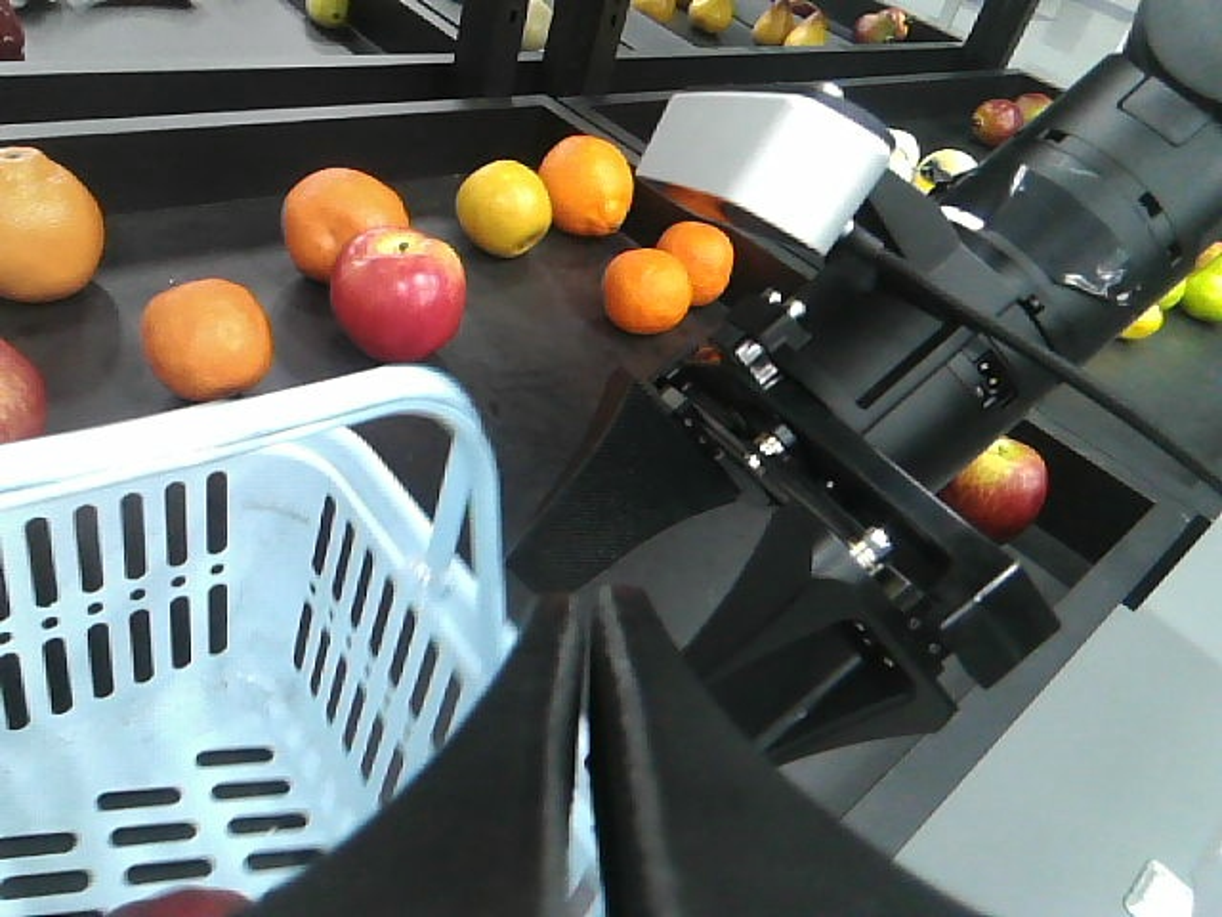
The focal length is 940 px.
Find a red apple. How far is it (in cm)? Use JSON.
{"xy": [396, 277], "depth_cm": 62.8}
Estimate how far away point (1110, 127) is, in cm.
24.8
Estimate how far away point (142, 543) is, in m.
0.381
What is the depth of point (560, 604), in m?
0.115
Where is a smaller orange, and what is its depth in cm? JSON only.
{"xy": [646, 287], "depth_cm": 75.4}
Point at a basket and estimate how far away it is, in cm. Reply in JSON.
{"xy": [249, 639], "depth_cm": 43.7}
